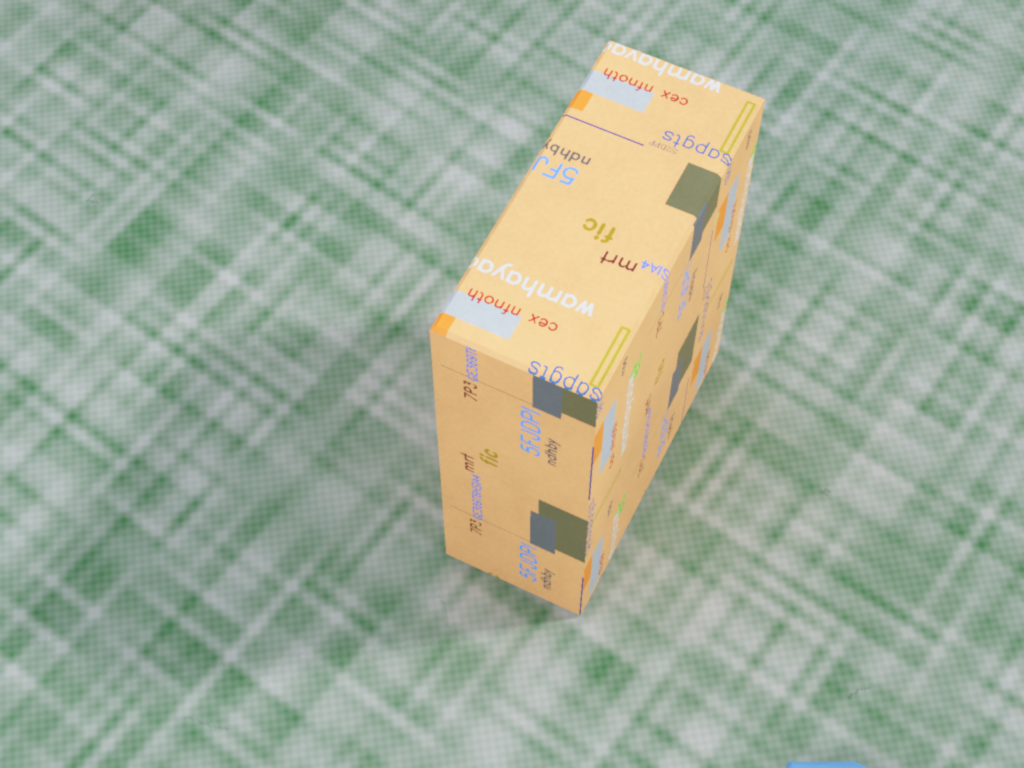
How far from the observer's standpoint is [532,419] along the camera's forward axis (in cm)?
31.0

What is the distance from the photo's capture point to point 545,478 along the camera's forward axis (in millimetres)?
326

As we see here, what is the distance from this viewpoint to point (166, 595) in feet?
1.224

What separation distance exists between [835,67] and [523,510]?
163 mm

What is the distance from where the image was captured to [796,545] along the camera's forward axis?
379 millimetres

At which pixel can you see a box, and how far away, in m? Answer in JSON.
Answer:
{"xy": [590, 322], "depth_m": 0.302}

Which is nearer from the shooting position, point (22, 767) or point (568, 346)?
point (568, 346)

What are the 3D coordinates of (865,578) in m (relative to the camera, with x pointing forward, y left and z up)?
(0.375, -0.073, -0.040)

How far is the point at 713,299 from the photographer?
365 mm

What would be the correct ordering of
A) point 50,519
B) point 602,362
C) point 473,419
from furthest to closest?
1. point 50,519
2. point 473,419
3. point 602,362

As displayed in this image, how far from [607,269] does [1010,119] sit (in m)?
0.171

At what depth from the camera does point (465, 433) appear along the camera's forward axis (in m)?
0.327

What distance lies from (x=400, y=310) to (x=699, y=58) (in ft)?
0.335

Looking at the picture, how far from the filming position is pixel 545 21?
451mm

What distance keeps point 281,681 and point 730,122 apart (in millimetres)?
142

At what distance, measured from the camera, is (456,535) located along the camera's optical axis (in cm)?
36.7

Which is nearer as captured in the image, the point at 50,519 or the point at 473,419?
the point at 473,419

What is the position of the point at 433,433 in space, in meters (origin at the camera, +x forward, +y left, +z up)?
(0.392, 0.017, -0.011)
